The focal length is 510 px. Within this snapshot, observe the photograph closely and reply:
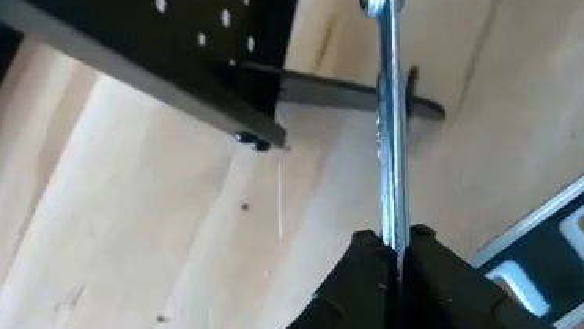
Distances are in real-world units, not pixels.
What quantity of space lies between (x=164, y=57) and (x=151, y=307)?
13.8 centimetres

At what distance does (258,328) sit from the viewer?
22.0 centimetres

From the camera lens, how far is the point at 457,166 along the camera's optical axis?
0.201 metres

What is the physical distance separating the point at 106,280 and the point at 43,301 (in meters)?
0.036

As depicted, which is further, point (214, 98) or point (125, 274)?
point (125, 274)

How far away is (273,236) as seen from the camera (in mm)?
224

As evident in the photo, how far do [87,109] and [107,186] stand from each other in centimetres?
4.2

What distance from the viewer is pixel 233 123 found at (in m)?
0.179

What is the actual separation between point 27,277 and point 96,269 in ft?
0.130

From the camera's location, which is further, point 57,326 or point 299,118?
point 57,326

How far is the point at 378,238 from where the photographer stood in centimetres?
10.1

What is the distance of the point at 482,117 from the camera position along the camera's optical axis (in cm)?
20.0

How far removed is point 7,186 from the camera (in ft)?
0.909

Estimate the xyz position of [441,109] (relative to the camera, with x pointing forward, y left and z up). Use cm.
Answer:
(20.5, -6.2, 2.3)

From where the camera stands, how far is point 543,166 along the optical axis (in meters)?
0.190

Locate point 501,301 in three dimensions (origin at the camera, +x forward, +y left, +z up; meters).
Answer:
(0.070, -0.030, -0.020)

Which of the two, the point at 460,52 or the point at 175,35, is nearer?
the point at 175,35
